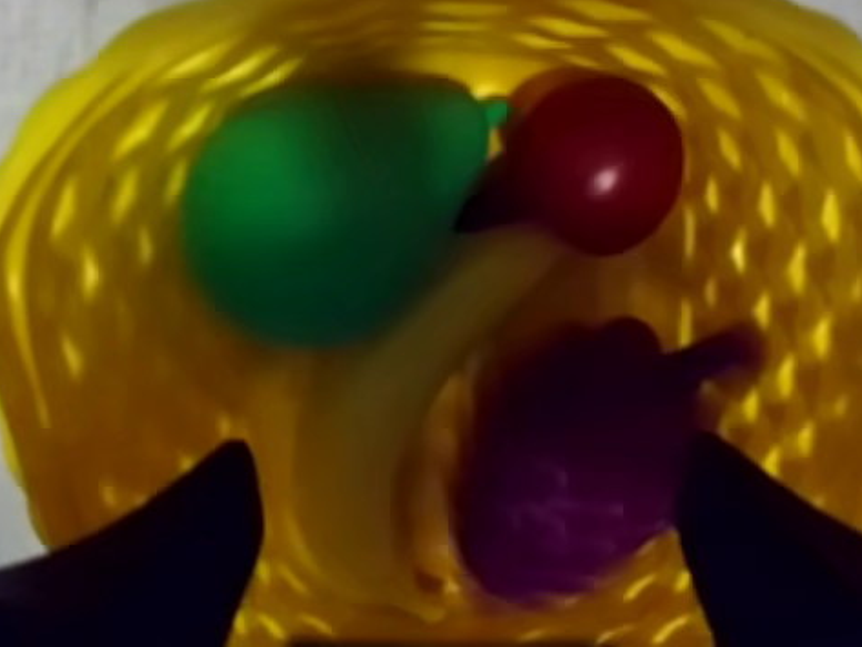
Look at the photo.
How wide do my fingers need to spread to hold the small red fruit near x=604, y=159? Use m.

0.048 metres.

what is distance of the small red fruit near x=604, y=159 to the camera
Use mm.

170 millimetres.

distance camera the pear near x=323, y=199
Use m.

0.144 metres.

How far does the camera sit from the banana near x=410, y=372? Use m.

0.190 metres.

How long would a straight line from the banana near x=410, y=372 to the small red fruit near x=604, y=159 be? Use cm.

7.6 centimetres.

